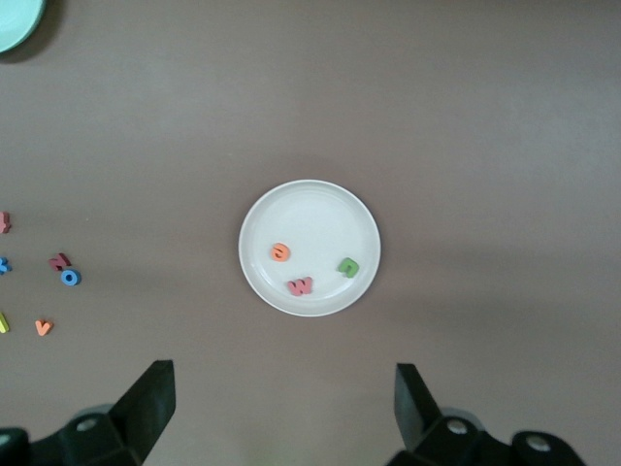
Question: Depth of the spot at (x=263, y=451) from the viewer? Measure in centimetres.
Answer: 62.9cm

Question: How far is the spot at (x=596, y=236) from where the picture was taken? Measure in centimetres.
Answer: 52.9cm

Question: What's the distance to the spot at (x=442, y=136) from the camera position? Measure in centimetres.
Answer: 51.2cm

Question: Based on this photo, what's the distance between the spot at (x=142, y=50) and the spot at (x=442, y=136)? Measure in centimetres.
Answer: 42.7cm

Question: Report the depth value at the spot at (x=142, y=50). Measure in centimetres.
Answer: 50.7cm

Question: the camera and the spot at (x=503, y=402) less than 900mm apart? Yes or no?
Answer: yes

